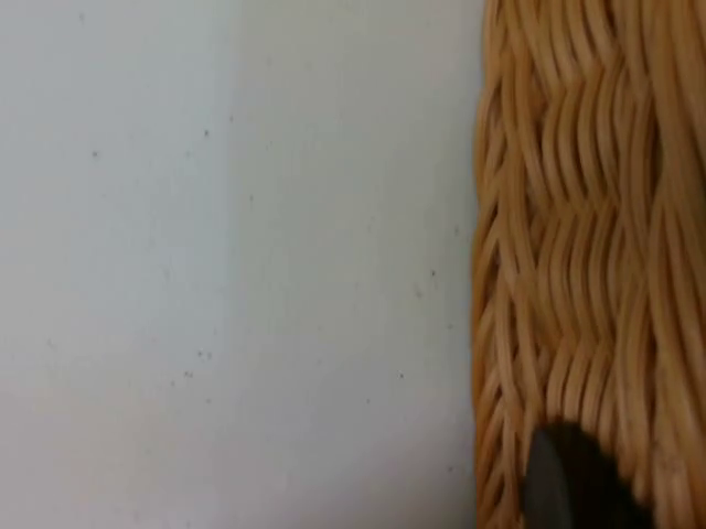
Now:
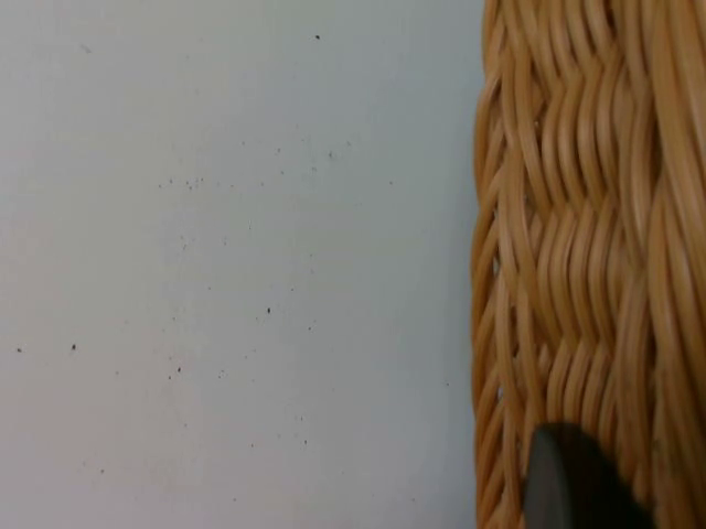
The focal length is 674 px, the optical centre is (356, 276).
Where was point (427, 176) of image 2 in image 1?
[332, 475]
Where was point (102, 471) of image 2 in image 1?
out of view
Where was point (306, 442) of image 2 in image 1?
out of view
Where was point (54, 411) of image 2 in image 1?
out of view
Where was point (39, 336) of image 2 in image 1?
out of view
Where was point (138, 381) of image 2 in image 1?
out of view
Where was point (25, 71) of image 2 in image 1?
out of view
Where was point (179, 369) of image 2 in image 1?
out of view
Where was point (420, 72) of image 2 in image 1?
[291, 277]
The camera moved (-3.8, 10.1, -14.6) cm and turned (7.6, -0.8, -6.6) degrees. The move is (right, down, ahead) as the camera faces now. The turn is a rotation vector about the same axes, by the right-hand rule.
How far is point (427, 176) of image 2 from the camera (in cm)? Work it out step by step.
Match in image 1: (332, 475)
Lens distortion: small
Without the rotation = (332, 475) rotated by (-7.6, 0.8, 6.6) degrees = (311, 573)
Disparity in y = 573 - 176 = 397 px
Pixels from centre = 573 - 276 = 297 px
Depth = (focal length * move down - pixels from centre * move ahead) / disparity = (674 * 10.1 - 297 * (-14.6)) / 397 = (6807.4 - (-4336.2)) / 397 = 11143.6 / 397 = 28.1 cm
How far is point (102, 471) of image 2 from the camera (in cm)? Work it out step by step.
Match in image 1: out of view, so can't triangulate
Depth ≈ 20.4 cm
